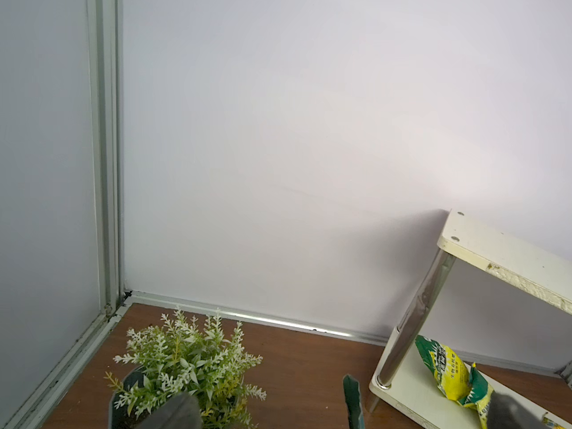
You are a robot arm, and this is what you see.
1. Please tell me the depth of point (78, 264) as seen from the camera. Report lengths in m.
0.544 m
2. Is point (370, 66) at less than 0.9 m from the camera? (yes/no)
yes
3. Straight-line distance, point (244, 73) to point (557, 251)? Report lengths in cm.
70.7 cm
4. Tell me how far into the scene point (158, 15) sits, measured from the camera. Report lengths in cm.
49.4 cm
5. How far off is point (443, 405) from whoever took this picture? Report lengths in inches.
19.0 in
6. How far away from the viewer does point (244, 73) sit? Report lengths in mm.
506 mm
